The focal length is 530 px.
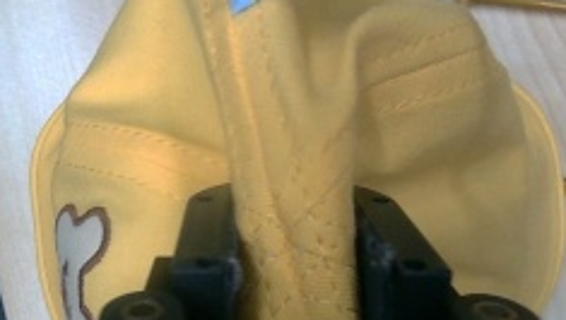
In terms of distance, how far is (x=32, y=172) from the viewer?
8.02 inches

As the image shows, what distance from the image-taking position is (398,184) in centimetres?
12.5

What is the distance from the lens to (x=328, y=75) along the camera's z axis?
0.312 feet

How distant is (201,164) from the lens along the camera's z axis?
118mm

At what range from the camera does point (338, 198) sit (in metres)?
0.09

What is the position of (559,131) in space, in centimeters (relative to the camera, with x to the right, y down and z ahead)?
(11.0, -1.1, 22.2)

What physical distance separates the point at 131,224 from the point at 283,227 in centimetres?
4.3

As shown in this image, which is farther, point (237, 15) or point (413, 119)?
point (413, 119)

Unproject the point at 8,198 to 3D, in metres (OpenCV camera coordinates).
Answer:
(-0.113, 0.016, 0.205)

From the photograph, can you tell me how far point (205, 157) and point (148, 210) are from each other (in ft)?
0.06

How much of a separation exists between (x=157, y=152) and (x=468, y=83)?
7.1 centimetres

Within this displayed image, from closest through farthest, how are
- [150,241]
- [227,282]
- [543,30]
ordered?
[227,282] < [150,241] < [543,30]

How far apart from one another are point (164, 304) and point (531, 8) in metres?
0.21

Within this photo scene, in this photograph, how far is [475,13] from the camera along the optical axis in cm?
22.6

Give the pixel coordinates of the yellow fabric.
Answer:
[292,280]

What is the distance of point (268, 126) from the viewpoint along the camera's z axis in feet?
0.29

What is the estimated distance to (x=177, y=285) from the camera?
0.07 m
